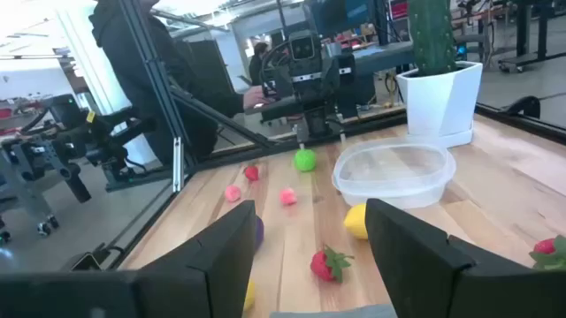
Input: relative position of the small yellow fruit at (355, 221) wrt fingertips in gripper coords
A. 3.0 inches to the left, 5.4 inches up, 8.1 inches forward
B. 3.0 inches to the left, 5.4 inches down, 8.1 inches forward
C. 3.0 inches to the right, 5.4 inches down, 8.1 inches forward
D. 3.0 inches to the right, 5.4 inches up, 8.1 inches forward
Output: C
